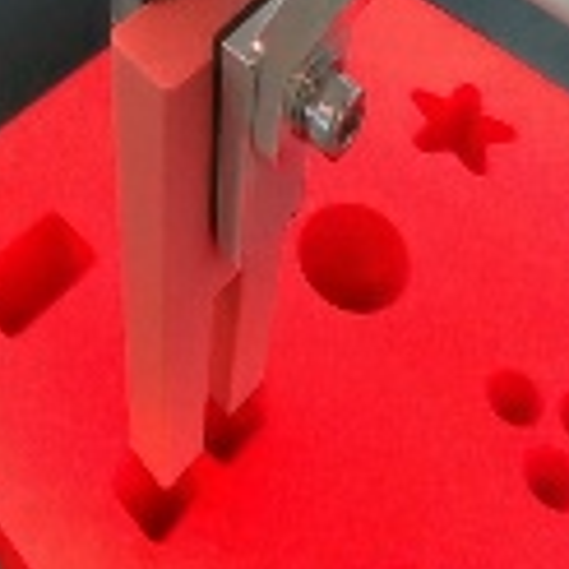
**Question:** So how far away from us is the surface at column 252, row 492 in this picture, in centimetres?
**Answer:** From the lens, the surface at column 252, row 492 is about 19 cm away.

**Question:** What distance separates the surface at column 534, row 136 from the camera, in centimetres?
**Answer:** Measured from the camera, the surface at column 534, row 136 is 27 cm away.

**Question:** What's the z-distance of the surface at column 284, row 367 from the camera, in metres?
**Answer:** The estimated depth of the surface at column 284, row 367 from the camera is 0.21 m.

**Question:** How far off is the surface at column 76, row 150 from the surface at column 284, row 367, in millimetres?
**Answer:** The distance of the surface at column 284, row 367 from the surface at column 76, row 150 is about 96 mm.

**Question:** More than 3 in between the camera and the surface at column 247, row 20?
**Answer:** Yes

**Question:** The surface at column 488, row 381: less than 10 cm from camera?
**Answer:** No

